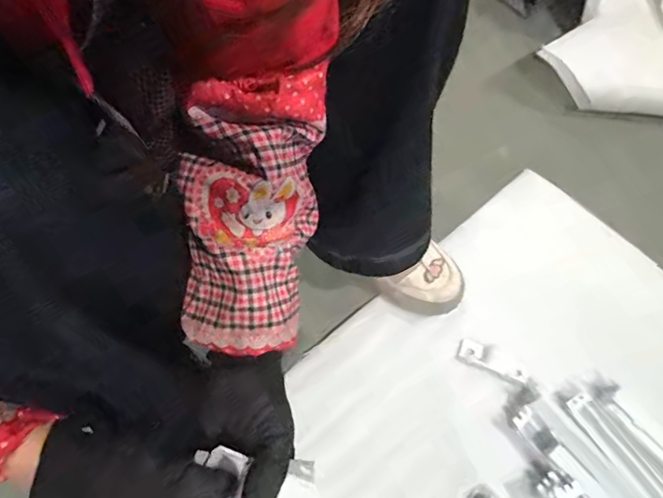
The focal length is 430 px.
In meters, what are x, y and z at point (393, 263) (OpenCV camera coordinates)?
(0.077, 0.017, 0.545)

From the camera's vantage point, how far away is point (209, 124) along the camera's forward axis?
28.0 cm

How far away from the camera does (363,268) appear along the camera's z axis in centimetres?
55.6

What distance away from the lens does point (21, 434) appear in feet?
0.79

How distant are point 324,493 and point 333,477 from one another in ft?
0.07

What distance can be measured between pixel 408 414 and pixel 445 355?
0.301 ft

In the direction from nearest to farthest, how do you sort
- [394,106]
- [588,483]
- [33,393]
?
[33,393] → [394,106] → [588,483]

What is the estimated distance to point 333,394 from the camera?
0.57 metres

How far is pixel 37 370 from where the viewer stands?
28.5cm

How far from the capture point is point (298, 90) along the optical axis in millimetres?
279

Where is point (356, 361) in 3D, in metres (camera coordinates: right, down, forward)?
(0.032, 0.152, 0.590)

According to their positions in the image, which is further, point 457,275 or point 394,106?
point 457,275

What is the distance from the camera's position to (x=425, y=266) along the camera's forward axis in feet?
1.92

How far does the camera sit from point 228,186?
29.5 centimetres

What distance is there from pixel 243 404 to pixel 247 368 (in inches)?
0.98

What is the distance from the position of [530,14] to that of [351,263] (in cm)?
68.6

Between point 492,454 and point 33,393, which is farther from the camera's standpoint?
point 492,454

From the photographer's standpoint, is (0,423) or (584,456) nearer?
(0,423)

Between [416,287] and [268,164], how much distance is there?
34.8 centimetres

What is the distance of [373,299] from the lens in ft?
2.00

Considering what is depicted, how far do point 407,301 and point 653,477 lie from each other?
1.108 ft

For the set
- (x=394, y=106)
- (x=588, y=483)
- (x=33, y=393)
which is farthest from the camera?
(x=588, y=483)

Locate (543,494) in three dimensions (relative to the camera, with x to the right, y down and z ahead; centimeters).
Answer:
(24.0, 27.9, 51.6)
